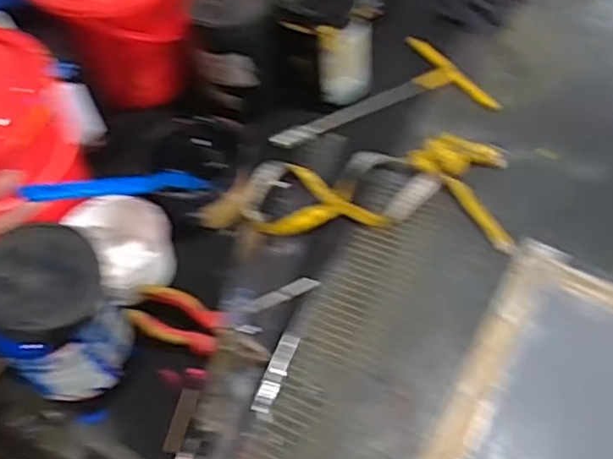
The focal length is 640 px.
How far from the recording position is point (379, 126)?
862 mm

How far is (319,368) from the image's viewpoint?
661 millimetres

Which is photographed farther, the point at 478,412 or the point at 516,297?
the point at 516,297

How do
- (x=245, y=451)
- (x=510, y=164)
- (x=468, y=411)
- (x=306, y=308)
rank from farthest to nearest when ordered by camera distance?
(x=510, y=164), (x=306, y=308), (x=245, y=451), (x=468, y=411)

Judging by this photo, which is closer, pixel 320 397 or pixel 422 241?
pixel 320 397

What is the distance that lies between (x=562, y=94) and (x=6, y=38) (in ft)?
2.23

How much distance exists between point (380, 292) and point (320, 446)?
0.589 feet

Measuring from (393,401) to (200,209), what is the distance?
0.32 metres

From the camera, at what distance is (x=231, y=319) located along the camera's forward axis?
67.8 centimetres

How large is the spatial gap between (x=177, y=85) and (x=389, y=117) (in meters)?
0.30

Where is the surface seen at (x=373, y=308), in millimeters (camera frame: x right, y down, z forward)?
(73, 85, 698)

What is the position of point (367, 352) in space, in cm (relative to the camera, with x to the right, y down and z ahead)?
(6.3, 12.7, 66.4)

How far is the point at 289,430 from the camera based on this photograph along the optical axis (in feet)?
2.06

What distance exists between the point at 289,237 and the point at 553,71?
44.1cm

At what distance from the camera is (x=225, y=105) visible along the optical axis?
2.865 feet

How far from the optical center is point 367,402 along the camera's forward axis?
0.63m

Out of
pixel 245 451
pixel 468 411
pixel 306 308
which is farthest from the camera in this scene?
pixel 306 308

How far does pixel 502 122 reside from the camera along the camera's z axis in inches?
32.92

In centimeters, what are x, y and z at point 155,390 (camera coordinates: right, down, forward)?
(-15.3, 16.4, 65.2)

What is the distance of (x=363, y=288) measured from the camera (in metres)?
0.71

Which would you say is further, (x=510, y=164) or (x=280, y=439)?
(x=510, y=164)

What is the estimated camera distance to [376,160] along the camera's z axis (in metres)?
0.80

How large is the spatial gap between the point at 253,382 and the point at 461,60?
54.9cm
